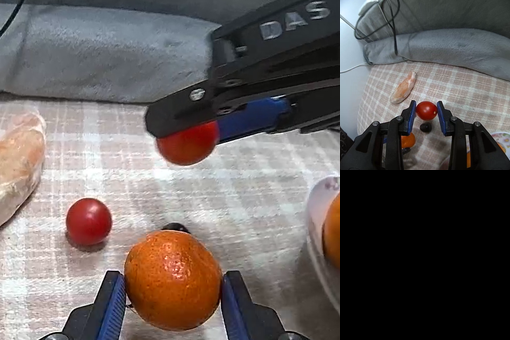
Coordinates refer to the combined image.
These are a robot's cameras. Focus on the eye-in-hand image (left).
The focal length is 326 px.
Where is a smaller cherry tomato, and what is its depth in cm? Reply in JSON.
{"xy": [89, 220], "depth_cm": 16.1}
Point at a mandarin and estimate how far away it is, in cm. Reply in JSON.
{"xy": [173, 286], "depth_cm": 10.9}
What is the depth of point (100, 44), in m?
0.231
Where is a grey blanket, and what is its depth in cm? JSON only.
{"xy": [22, 51], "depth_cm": 20.9}
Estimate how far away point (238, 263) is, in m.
0.196
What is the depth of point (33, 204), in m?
0.177
